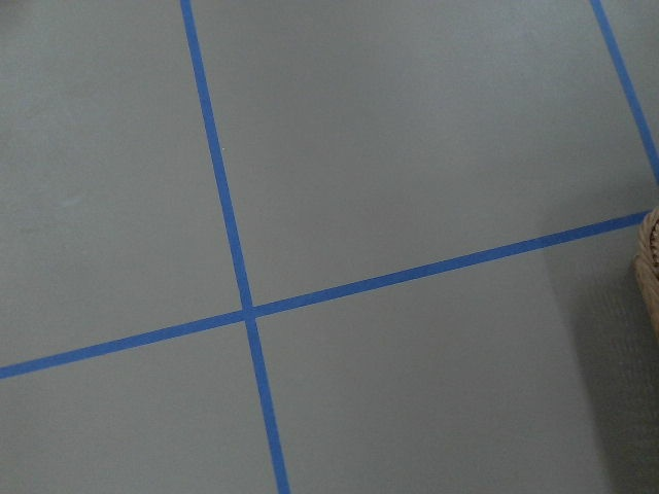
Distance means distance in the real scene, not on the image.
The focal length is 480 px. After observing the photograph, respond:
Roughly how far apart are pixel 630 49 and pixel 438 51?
0.191 m

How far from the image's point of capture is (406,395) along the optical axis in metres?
0.423

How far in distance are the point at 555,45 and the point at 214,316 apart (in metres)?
0.423

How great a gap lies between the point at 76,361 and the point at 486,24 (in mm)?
508

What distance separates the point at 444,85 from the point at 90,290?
38.9cm

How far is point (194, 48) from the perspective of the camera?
0.479 meters

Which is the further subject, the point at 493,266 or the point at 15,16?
the point at 15,16

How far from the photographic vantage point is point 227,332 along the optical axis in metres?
0.434

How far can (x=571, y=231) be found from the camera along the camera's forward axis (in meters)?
0.441

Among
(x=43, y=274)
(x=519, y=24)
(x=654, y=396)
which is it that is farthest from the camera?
(x=519, y=24)

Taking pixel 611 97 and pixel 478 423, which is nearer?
pixel 478 423

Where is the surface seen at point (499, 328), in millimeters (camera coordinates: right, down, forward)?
(153, 72, 429)

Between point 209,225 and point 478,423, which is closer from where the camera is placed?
point 478,423

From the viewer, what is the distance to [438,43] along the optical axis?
47.6 centimetres

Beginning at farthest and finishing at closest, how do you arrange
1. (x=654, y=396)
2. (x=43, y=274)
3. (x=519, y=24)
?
(x=519, y=24) → (x=43, y=274) → (x=654, y=396)

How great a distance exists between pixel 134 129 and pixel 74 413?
0.269 m

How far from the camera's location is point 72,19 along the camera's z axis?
1.596 ft

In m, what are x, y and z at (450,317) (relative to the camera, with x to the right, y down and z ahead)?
(0.109, 0.062, 0.432)

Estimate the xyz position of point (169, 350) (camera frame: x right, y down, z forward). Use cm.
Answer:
(-14.5, 9.2, 43.2)

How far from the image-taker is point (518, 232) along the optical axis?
44.3 cm

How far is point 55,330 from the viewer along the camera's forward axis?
43.6 cm

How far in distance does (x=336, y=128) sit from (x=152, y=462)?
0.347m

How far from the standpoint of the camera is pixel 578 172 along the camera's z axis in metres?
0.452
